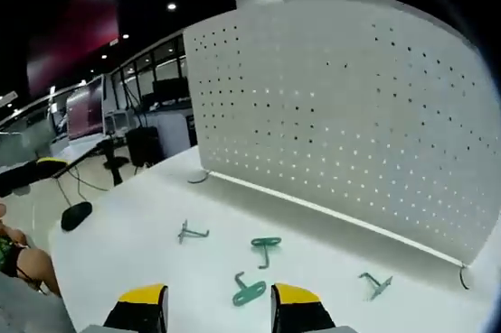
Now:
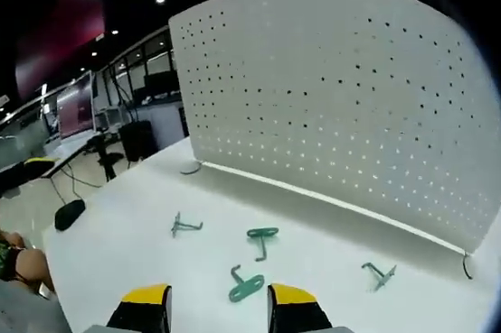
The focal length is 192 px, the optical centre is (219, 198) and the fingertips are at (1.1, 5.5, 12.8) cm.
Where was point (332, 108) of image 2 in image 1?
[336, 125]
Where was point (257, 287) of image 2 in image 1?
[259, 293]
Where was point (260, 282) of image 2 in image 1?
[262, 288]
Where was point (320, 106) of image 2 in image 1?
[326, 123]
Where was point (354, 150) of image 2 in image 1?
[356, 165]
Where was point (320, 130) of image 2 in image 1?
[325, 145]
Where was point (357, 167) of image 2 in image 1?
[359, 181]
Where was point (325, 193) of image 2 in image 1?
[327, 206]
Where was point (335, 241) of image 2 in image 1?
[334, 252]
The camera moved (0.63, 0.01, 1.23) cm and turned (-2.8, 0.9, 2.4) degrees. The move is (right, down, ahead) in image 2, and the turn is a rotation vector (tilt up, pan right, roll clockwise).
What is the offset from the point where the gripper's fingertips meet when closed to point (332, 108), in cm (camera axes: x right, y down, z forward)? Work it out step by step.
In image 1: (336, 125)
Lens distortion: too large to triangulate
Depth ~ 21.6 cm
Right of the camera ~ 16.1 cm
Down from the camera ~ -12.8 cm
Offset = (right, down, depth) - fingertips = (16.1, -12.8, 21.6) - (1.1, 5.5, 12.8) = (15.0, -18.3, 8.8) cm
Between the fingers? no
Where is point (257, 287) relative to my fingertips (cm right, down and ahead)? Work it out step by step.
In image 1: (259, 293)
Lens distortion: too large to triangulate
Depth ~ 19.7 cm
Right of the camera ~ 4.3 cm
Down from the camera ~ 10.2 cm
Offset = (right, down, depth) - fingertips = (4.3, 10.2, 19.7) - (1.1, 5.5, 12.8) = (3.2, 4.7, 6.9) cm
Between the fingers? no
